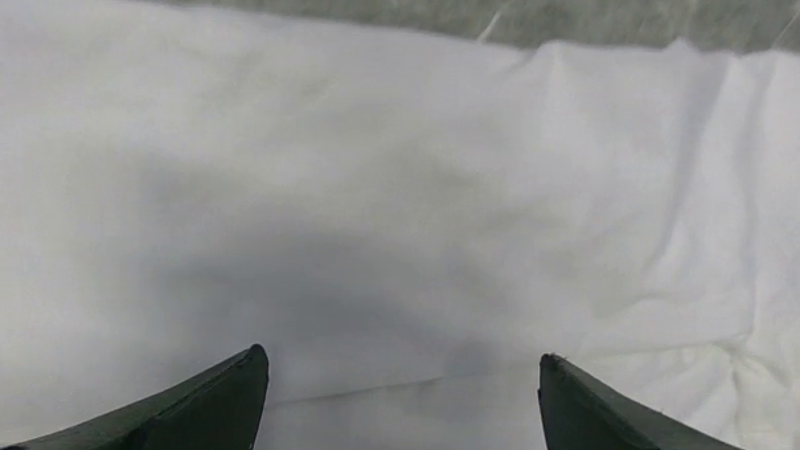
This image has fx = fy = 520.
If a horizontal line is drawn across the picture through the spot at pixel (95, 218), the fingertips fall below it.
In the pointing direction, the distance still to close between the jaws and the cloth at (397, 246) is 4.8 centimetres.
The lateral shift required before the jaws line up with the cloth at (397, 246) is 0.3 centimetres left.
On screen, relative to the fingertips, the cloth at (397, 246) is higher.
